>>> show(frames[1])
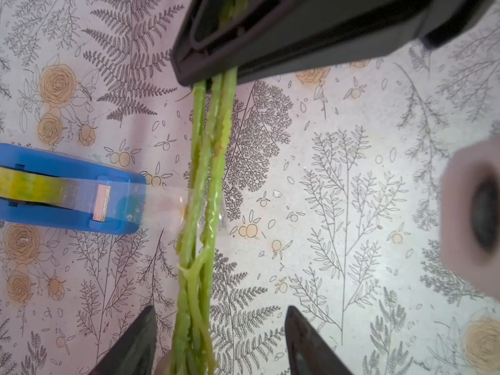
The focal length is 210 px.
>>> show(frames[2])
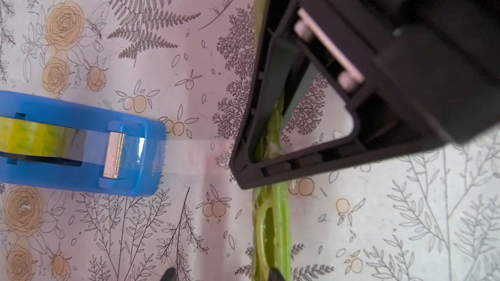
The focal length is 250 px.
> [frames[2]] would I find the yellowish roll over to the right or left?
left
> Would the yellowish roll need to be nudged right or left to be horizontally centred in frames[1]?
right
